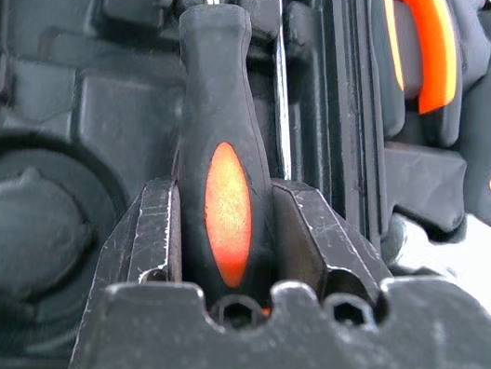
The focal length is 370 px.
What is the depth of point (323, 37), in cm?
13.5
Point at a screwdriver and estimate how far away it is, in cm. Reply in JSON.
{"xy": [224, 190], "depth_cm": 8.1}
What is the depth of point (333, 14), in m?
0.132
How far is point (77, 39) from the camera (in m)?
0.115
